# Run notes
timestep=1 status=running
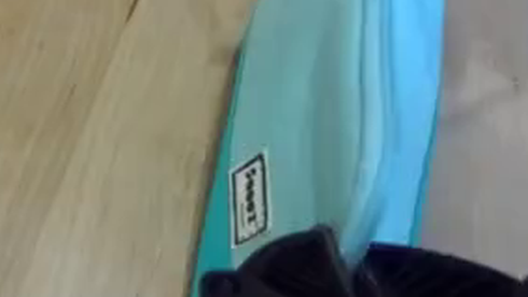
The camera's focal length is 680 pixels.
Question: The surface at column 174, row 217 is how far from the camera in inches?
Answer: 11.1

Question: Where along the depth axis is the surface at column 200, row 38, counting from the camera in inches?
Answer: 13.7

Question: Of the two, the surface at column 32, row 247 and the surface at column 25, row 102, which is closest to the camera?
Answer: surface at column 32, row 247

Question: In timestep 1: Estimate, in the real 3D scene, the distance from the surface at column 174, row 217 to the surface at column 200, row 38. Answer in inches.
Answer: 4.3

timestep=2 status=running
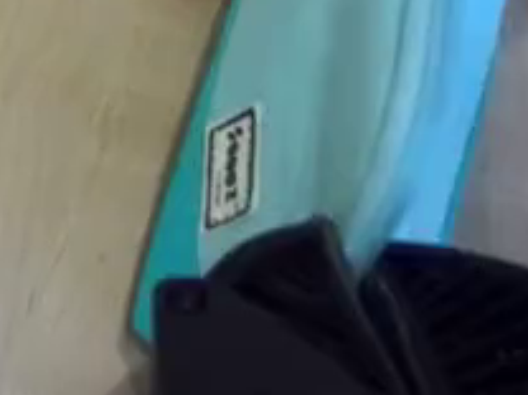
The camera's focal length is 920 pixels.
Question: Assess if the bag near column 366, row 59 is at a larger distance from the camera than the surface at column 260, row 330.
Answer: Yes.

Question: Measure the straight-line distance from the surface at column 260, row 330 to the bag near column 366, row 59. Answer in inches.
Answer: 3.9

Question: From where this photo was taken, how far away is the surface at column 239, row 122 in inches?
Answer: 9.3

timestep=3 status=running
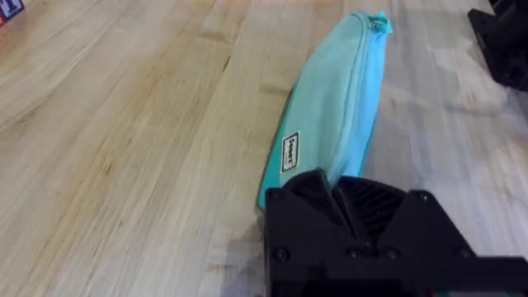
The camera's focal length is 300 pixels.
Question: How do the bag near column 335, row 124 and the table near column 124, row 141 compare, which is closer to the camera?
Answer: bag

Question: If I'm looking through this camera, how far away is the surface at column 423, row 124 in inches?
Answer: 14.4

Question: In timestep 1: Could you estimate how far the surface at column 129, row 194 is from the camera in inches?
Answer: 11.1

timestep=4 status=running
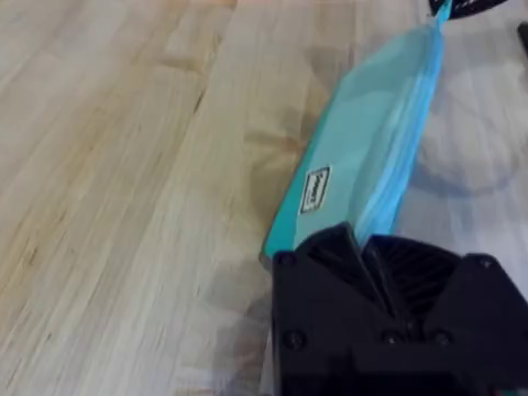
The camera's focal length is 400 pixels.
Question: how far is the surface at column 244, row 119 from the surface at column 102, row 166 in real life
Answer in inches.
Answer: 4.8

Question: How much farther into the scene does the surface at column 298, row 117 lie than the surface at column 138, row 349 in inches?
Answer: 5.4

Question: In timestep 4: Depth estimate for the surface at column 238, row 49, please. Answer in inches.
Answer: 15.5

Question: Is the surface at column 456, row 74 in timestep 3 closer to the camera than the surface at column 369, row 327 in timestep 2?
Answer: No.

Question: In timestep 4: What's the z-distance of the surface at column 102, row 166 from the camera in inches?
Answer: 11.1

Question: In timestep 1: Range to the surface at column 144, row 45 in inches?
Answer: 13.3

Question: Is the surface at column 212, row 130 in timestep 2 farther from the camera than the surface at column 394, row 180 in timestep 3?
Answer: No.

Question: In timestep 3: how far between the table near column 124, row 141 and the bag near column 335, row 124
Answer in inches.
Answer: 7.2

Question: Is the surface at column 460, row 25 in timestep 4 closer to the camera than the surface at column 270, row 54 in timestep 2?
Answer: No.

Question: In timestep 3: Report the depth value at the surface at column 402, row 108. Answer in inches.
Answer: 14.7

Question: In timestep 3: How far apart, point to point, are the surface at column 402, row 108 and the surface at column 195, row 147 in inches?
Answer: 10.2

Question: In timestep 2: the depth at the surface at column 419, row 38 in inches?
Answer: 8.5

